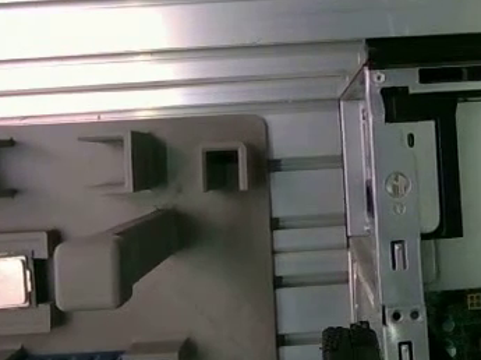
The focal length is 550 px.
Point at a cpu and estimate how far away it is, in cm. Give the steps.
Pixel: (3, 281)
Opposite edges: (4, 257), (4, 309)
Apparent span = 309 - 257 = 52 px
Real span ≈ 3.4 cm
Distance = focal length · real span / apparent span = 550 · 3.4 / 52 = 36.0 cm
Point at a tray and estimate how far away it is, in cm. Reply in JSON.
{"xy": [222, 278], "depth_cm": 37.3}
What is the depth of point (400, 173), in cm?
21.1
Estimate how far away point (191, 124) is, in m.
0.38
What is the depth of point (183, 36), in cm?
38.3
